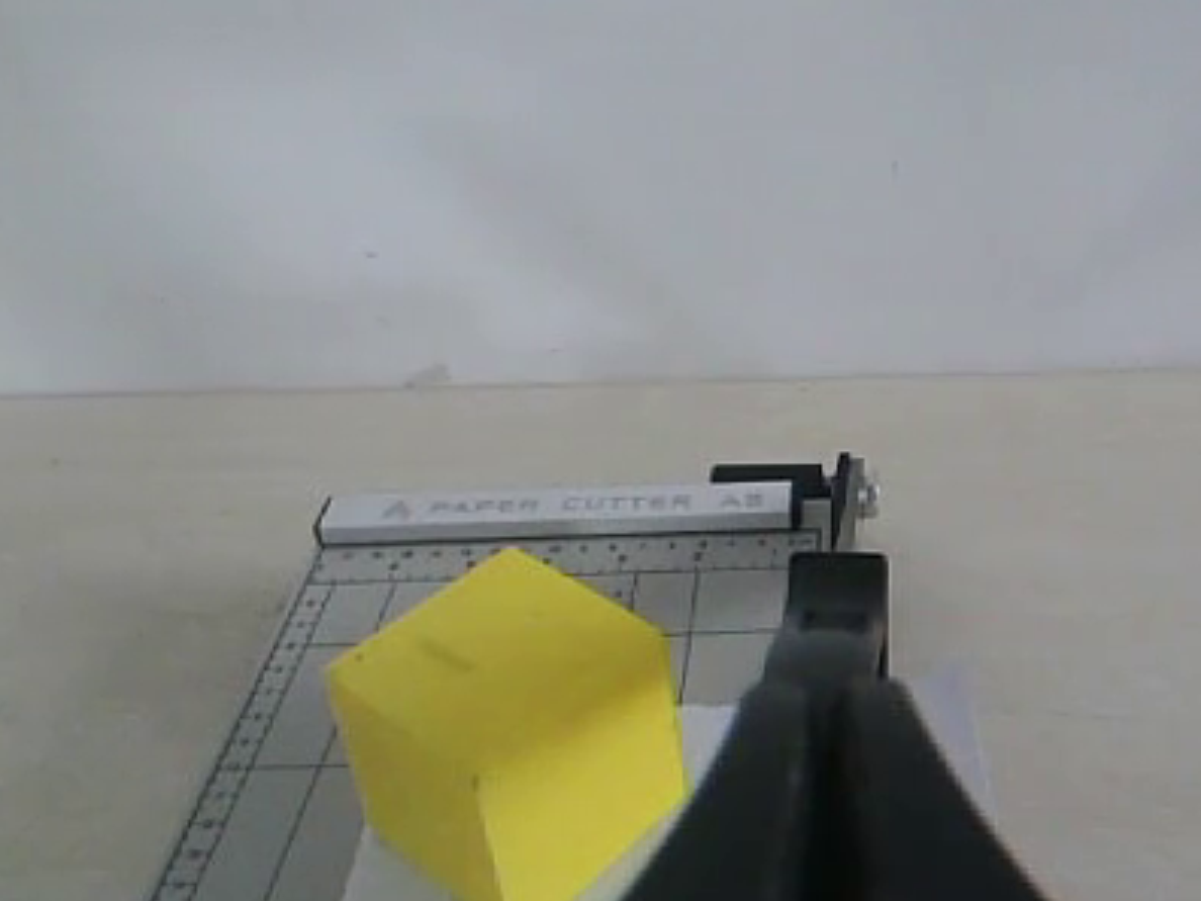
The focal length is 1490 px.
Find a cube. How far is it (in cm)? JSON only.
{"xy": [507, 738], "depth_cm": 35.2}
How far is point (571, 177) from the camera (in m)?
0.61
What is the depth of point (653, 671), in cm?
37.8
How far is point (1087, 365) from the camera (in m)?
0.65
